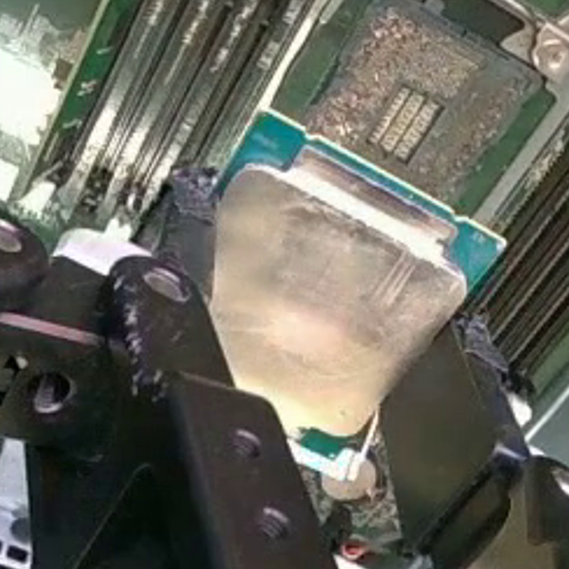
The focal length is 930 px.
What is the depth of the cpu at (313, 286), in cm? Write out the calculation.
Actual size ≈ 3.9 cm
Opposite edges: (216, 229), (423, 350)
Size in the image = √((423 - 216)² + (350 - 229)²) = 240 px
Depth = focal length × actual size / size in the image = 930 × 3.9 / 240 = 15.1 cm
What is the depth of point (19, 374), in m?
0.103
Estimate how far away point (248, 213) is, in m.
0.138
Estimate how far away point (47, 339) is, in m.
0.102
